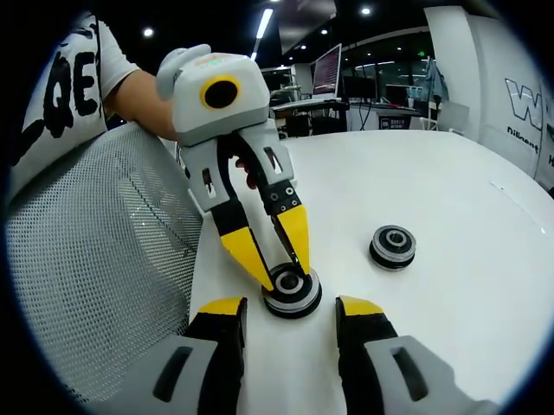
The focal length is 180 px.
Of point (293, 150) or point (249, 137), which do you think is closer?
point (249, 137)

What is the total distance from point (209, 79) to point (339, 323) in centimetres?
16.8

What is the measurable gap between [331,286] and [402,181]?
0.221 meters

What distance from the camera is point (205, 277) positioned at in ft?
0.519

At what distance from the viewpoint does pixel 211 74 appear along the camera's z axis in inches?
3.30

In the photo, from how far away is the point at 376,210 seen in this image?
20.3cm

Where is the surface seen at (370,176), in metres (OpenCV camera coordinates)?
(0.141, -0.060, 0.275)

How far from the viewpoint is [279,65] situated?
11.492 feet

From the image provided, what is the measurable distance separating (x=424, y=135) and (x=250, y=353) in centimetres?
80.5

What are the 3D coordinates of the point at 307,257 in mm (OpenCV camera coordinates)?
(16, 31, 123)

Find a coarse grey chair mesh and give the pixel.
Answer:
(105, 286)

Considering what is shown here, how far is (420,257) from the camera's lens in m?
0.135

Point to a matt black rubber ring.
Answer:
(299, 309)

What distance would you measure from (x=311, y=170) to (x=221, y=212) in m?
0.233

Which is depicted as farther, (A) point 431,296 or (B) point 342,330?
(A) point 431,296

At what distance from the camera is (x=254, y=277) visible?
0.500 ft

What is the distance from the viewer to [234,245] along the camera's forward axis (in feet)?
0.380

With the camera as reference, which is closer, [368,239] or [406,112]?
[368,239]

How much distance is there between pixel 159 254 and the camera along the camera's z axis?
0.160 m
